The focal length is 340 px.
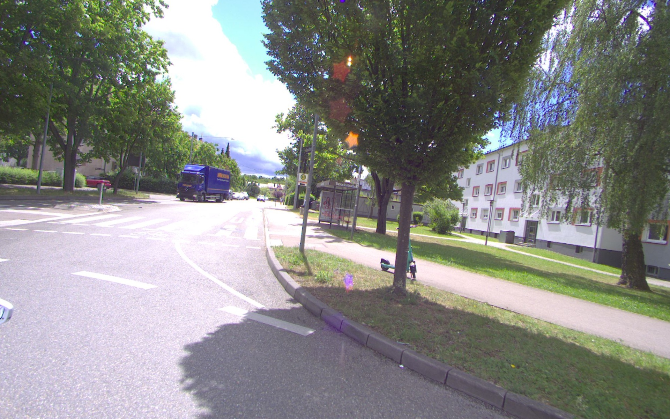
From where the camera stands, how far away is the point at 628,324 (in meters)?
6.25

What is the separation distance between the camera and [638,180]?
10866 mm

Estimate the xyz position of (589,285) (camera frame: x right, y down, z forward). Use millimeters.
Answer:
(8526, 2152, 11626)

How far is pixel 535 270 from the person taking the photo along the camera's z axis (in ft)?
45.6

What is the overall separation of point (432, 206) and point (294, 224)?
863 inches

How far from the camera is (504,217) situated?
1448 inches

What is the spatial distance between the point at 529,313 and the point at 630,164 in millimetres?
10266

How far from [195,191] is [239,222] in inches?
822

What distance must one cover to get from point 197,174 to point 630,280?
118 feet

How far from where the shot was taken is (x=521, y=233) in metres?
33.3

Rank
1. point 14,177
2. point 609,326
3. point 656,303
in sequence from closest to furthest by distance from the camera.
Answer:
point 609,326
point 656,303
point 14,177

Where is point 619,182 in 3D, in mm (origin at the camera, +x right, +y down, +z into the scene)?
(10172, -1270, 12367)

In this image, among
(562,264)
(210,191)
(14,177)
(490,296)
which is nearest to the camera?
(490,296)

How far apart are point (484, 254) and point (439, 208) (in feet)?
47.4

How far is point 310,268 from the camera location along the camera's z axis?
25.0 feet

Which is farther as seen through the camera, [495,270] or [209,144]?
[209,144]

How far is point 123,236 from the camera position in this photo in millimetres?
9807

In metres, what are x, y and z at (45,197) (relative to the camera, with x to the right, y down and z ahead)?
(-17.12, -1.21, 20.27)

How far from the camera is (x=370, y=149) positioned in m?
5.40

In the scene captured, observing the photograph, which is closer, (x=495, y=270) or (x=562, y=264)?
(x=495, y=270)

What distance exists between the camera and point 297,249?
9.78m

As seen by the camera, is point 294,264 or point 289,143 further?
point 289,143

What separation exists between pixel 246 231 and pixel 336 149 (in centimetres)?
993
